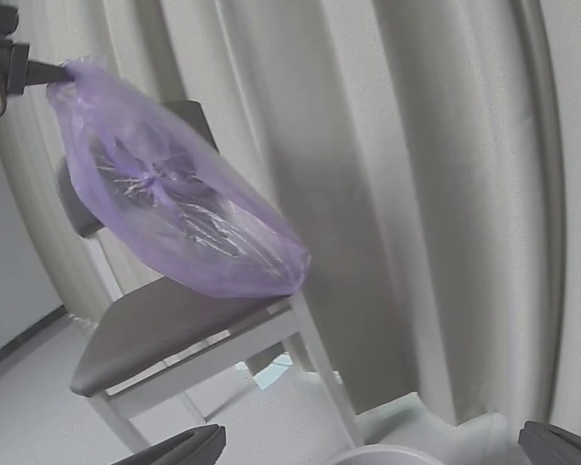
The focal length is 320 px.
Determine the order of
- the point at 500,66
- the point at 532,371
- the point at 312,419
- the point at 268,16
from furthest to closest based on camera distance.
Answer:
the point at 312,419
the point at 268,16
the point at 532,371
the point at 500,66

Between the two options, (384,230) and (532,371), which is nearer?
(532,371)

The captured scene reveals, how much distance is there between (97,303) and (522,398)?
6.838 ft

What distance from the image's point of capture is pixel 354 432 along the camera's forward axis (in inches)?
21.96

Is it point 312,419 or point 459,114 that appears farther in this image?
point 312,419

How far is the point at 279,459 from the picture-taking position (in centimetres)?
63.8

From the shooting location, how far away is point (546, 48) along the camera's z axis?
0.799ft

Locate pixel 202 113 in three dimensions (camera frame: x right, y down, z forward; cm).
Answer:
(-21.0, -27.4, 73.6)

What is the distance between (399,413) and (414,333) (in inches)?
10.25

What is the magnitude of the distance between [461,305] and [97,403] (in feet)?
1.821

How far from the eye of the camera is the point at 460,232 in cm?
41.0

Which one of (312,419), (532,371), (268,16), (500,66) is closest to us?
(500,66)

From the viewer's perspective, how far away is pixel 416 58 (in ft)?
1.158

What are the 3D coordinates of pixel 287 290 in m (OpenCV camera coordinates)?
(-0.005, 0.079, 0.440)

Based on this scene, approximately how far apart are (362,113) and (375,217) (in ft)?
0.581

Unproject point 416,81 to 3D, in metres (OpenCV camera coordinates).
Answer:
(0.148, -0.193, 0.359)

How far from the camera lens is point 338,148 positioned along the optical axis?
51.0 centimetres

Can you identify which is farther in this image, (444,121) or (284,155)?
(284,155)

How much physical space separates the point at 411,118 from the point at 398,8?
0.141m

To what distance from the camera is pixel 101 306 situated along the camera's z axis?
1764mm

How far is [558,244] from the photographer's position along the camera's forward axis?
0.999 ft

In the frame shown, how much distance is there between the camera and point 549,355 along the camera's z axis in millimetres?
336

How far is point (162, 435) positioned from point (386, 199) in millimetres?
948
